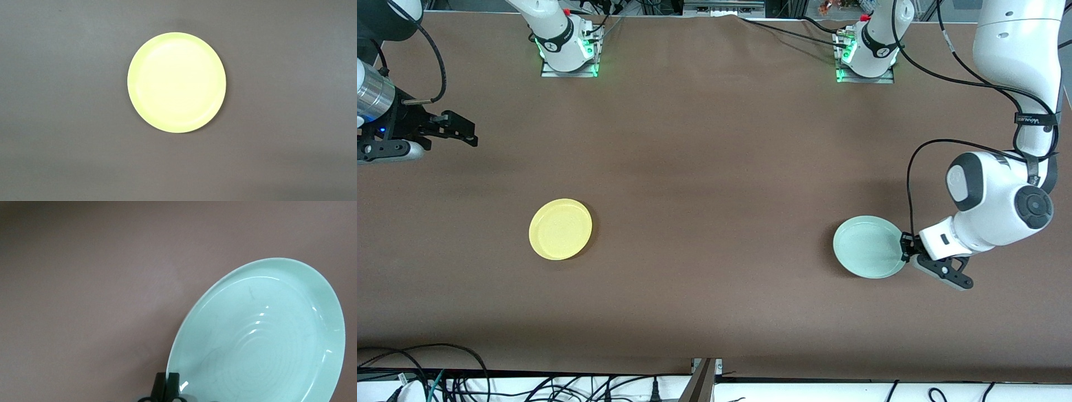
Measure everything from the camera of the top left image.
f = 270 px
- the yellow plate at column 177, row 83_width: 18.7 cm
- estimated depth of the yellow plate at column 177, row 83: 50.8 cm
